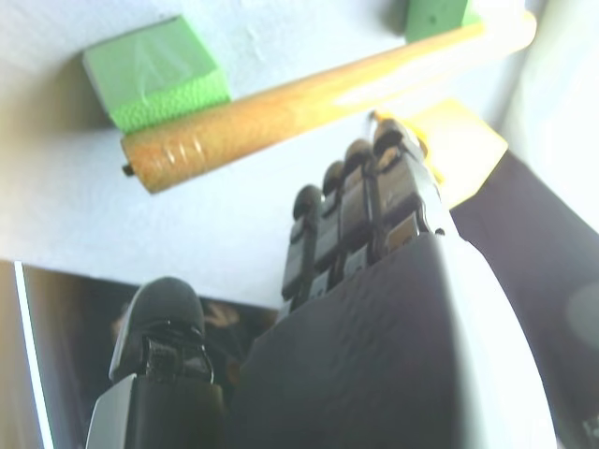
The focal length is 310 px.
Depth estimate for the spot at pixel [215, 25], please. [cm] 19.3 cm
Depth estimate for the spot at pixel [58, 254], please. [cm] 27.3 cm
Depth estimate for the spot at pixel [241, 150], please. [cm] 16.2 cm
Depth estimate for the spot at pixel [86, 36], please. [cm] 16.3 cm
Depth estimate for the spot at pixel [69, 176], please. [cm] 22.1 cm
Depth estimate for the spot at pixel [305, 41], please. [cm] 23.5 cm
